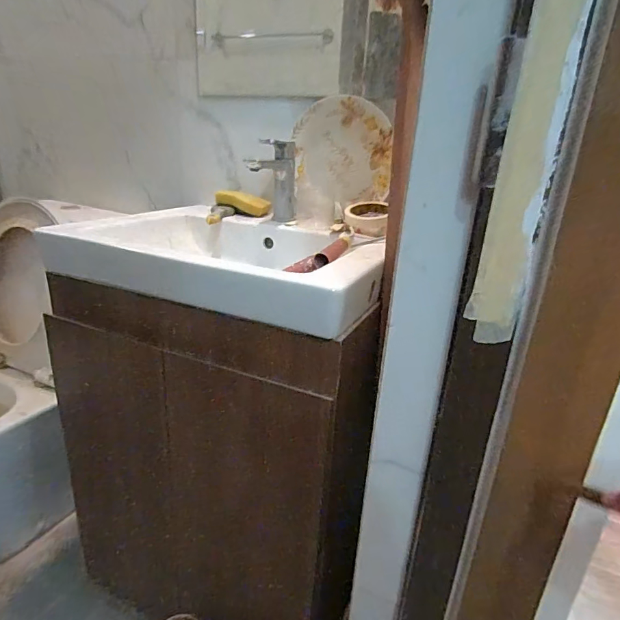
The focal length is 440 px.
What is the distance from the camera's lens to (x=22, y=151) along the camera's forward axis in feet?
4.549

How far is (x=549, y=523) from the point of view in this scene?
1.076ft

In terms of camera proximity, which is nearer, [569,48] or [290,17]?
[569,48]

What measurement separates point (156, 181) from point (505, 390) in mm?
1080

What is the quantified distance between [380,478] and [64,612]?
38.78 inches

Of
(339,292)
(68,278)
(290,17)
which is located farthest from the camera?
(290,17)

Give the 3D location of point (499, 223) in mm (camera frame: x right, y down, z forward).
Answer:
(125, -57, 289)

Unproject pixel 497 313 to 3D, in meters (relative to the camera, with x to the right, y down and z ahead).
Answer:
(0.132, 0.002, 0.306)

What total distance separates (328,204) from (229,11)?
6.509ft

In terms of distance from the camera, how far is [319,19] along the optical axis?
2.223 meters

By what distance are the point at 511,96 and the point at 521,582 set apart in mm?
368

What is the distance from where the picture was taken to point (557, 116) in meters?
0.259

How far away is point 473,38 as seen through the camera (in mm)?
278

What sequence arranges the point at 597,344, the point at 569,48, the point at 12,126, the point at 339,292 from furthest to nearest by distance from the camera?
the point at 12,126
the point at 339,292
the point at 597,344
the point at 569,48

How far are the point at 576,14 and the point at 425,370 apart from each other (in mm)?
249

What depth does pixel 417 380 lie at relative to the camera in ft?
1.202

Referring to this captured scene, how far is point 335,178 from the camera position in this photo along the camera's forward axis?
0.927 m

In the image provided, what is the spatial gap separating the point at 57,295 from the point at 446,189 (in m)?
0.702

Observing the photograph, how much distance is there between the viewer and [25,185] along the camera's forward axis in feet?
4.632

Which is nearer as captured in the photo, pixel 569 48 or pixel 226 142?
pixel 569 48

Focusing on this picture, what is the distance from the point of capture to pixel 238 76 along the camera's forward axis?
2506 mm

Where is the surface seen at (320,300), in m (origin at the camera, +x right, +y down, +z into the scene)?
(0.013, -0.012, 0.537)

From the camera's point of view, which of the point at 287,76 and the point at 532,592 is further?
the point at 287,76
